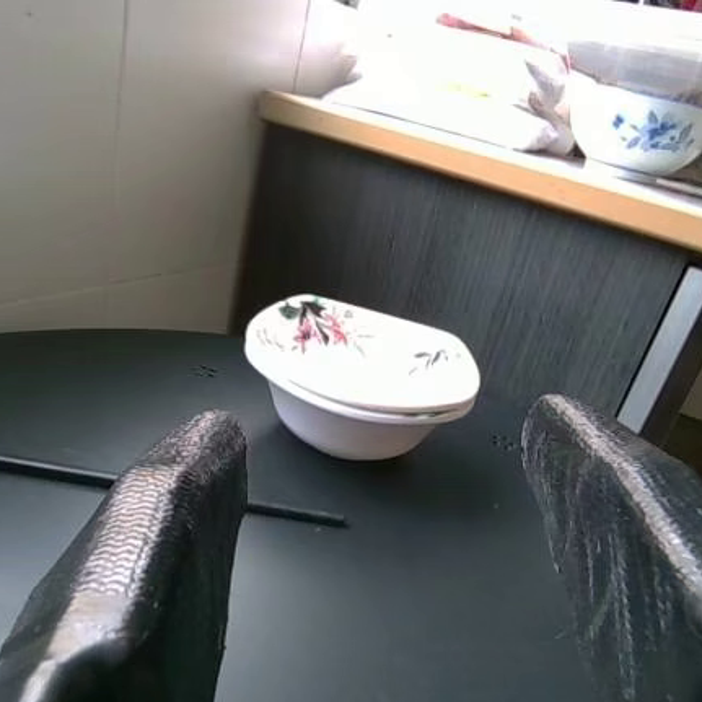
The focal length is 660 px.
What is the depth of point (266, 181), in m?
0.63
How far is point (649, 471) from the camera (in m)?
0.07
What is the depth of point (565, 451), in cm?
8.9
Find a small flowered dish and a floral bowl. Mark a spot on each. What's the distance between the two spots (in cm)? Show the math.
Small flowered dish: at (357, 357), depth ≈ 44.7 cm
Floral bowl: at (626, 129), depth ≈ 50.3 cm
Offset in the image plane ≈ 27.5 cm
Depth offset = 50.3 − 44.7 = 5.6 cm
Distance = √(offset in the image plane² + depth offset²) = √(27.5² + 5.6²) = 28.1 cm
